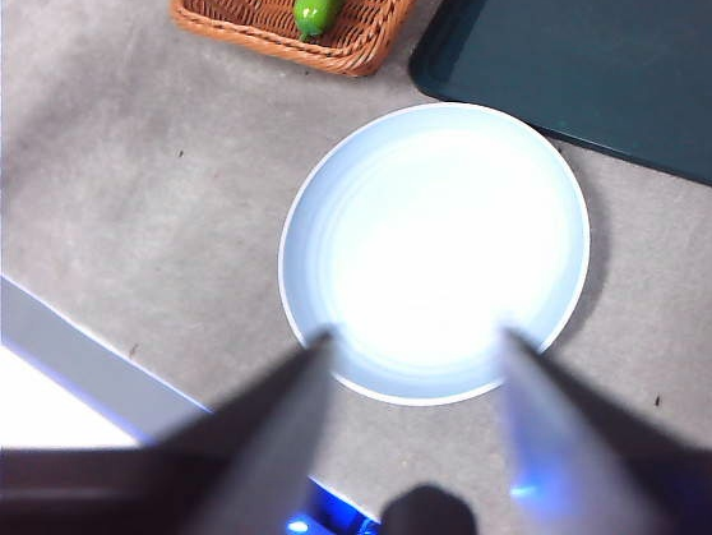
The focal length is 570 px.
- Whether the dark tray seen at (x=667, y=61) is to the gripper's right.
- Yes
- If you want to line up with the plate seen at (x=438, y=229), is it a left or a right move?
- For the plate seen at (x=438, y=229), it's right.
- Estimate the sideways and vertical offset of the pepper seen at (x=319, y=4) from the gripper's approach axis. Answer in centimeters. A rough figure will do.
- The sideways and vertical offset from the gripper's axis to the pepper seen at (x=319, y=4) is 7 cm to the left and 7 cm up.
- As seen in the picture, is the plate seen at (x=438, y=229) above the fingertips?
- Yes.
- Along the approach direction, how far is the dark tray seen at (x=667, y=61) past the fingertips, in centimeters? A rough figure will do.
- Around 29 cm to go.
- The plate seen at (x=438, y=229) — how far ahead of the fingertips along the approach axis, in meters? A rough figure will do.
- Around 0.25 m forward.
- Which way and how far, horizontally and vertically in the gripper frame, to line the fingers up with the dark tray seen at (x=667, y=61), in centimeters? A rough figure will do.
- The gripper should go 16 cm to the right and 4 cm up.
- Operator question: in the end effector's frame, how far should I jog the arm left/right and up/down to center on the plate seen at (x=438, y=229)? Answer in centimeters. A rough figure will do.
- Aligning the claw with the plate seen at (x=438, y=229) in gripper coordinates takes 1 cm to the right and 7 cm down.
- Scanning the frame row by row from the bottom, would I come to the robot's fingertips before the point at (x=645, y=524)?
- No.
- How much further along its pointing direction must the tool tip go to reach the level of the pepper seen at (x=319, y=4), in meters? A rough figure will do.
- Roughly 0.35 m ahead of the tips.
